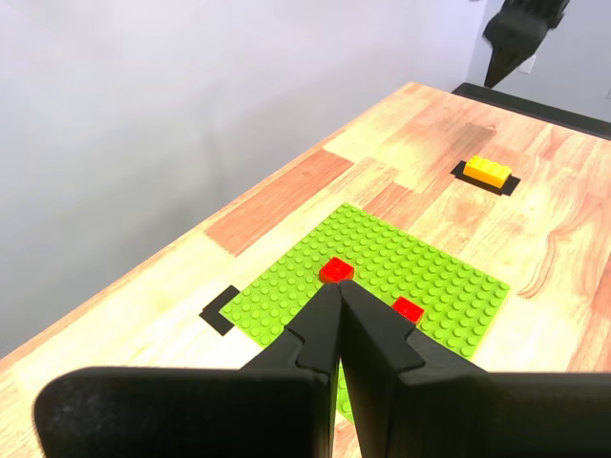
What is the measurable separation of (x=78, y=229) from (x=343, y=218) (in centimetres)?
77.2

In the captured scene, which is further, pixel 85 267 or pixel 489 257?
pixel 85 267

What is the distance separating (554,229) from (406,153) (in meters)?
0.267

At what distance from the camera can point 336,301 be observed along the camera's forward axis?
0.289 ft

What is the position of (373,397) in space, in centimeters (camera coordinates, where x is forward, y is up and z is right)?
(7.0, -3.2, 1.3)

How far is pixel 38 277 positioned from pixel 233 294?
0.764 m

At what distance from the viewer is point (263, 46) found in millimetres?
1169

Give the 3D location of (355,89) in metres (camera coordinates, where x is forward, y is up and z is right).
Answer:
(1.626, 0.604, 0.229)

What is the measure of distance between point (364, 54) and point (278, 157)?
1.908 ft

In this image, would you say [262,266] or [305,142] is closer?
[262,266]

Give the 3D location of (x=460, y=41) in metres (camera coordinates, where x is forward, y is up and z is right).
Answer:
(2.205, 1.107, 0.934)

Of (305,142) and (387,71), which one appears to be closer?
(305,142)

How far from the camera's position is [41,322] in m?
1.014

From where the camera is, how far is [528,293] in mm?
455

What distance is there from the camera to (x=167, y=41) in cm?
93.6

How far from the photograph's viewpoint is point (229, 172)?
130.3cm

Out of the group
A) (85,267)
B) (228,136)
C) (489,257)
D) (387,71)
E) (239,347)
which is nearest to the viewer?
(239,347)

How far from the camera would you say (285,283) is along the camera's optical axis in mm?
478

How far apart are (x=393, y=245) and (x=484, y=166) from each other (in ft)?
0.760

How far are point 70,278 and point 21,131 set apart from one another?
16.48 inches

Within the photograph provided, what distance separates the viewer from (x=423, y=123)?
756 millimetres

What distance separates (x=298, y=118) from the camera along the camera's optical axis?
1.443 m

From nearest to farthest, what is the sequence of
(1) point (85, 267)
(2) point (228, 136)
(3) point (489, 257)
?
1. (3) point (489, 257)
2. (1) point (85, 267)
3. (2) point (228, 136)
